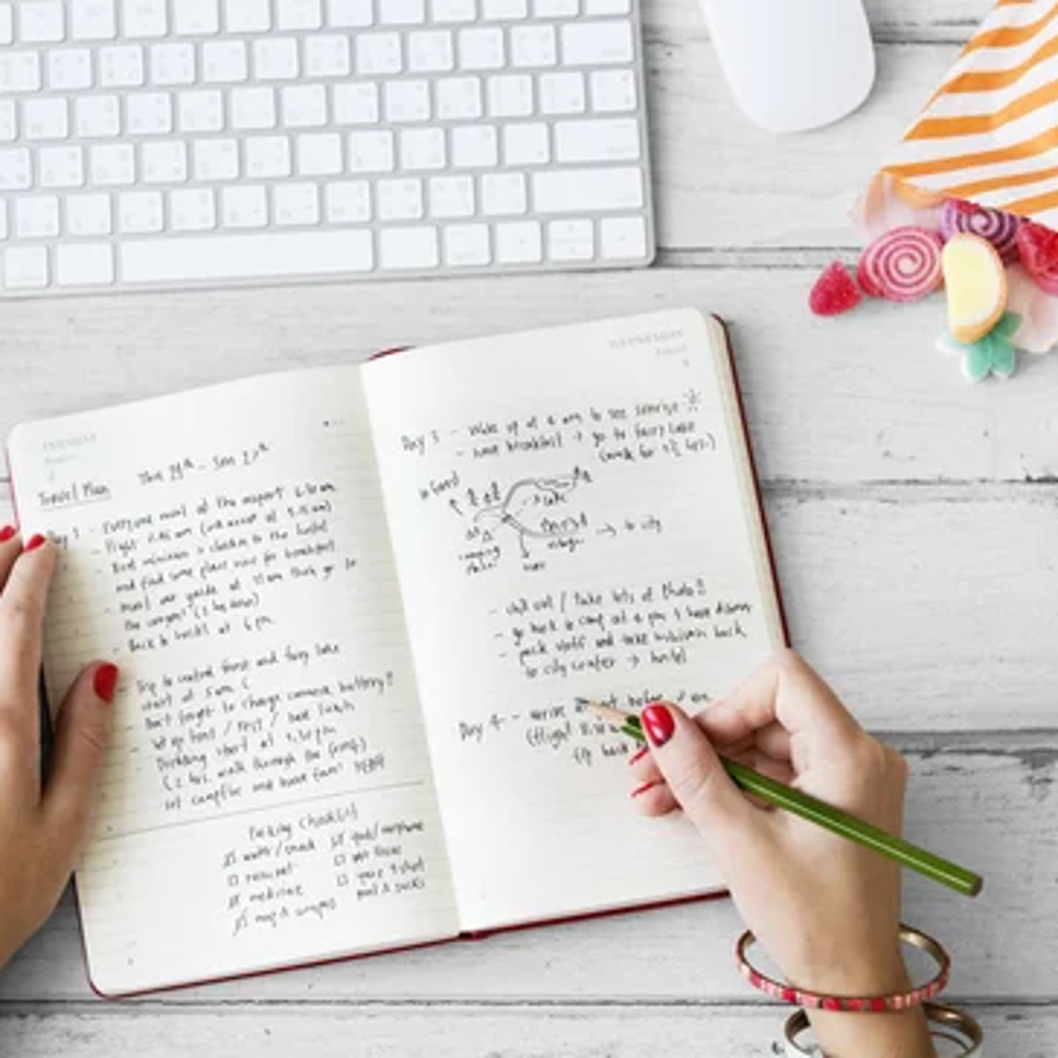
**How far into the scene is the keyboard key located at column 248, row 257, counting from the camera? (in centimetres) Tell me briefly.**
94 cm.

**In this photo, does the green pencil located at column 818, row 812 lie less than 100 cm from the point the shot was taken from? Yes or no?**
yes

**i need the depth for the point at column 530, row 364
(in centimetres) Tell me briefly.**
93 cm.

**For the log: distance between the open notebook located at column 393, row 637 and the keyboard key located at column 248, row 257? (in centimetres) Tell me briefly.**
Looks like 15 cm.

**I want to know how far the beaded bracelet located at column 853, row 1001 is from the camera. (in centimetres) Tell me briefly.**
Maybe 87 cm.

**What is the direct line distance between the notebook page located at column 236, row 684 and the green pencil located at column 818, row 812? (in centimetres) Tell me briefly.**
Somewhere around 21 cm.

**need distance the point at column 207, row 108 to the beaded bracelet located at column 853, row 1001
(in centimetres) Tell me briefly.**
Around 40 cm, point to point.

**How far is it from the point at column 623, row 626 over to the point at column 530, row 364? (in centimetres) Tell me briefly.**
The distance is about 10 cm.

